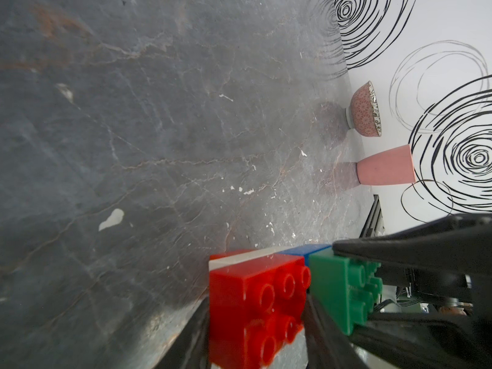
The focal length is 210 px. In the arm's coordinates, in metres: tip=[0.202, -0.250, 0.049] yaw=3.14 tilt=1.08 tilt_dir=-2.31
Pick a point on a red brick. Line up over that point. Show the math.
Red brick: pixel (253, 287)
Where the gripper would land: (257, 303)
Offset right in the image ≈ -0.020 m
Offset up in the image ≈ 0.011 m
Image right, in the arm's axes = (cos(yaw), sin(yaw)) = (cos(3.14), sin(3.14)) = (-1.000, 0.002)
Image up, in the arm's axes = (-sin(yaw), cos(yaw)) = (-0.002, -1.000)
Move = offset right * image right + offset up * image up = -0.020 * (-1.000, 0.002) + 0.011 * (-0.002, -1.000) = (0.020, -0.011) m
Goal = tip + move = (0.202, -0.250) + (0.020, -0.011) = (0.222, -0.261) m
Distance to move = sqrt(0.020^2 + (-0.011)^2) = 0.023 m
Already lined up (within 0.02 m)? 0.023 >= 0.02, so no
